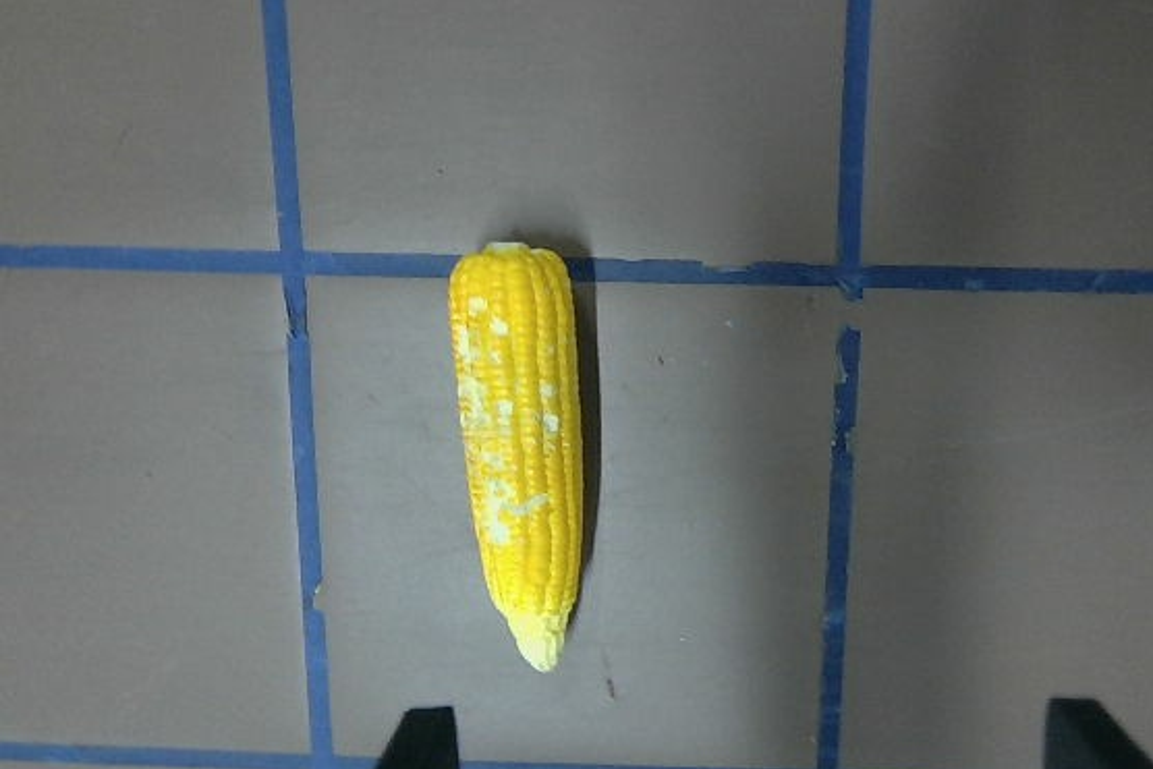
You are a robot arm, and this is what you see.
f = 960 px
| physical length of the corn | 0.182 meters. |
